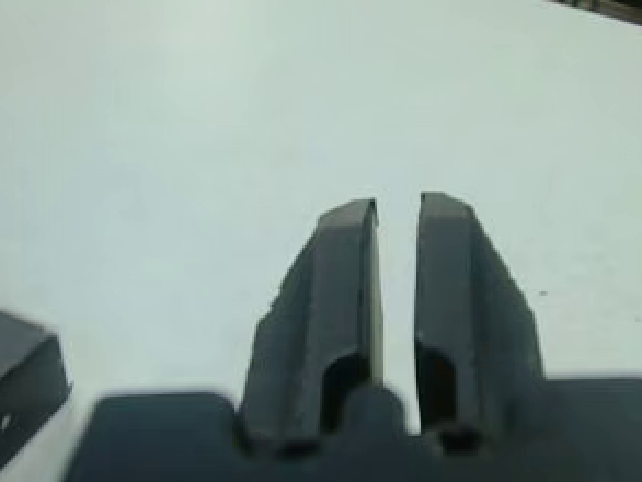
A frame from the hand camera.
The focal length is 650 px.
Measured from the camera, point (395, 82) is 40.7 cm away.
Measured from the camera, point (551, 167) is 33.6 cm away.
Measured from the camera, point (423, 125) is 35.8 cm away.
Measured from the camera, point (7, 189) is 26.9 cm away.
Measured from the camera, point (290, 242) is 25.9 cm away.
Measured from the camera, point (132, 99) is 34.5 cm away.
